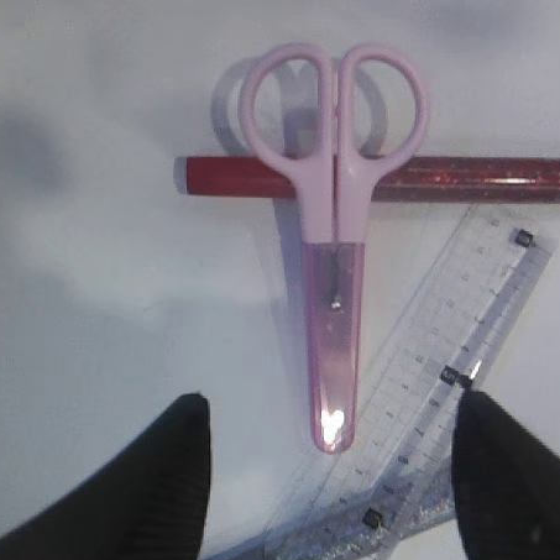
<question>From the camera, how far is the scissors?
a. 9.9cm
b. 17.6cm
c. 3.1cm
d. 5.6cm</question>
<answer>b</answer>
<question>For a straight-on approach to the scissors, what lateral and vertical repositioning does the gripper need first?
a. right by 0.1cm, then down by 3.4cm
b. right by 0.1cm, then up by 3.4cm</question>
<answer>b</answer>
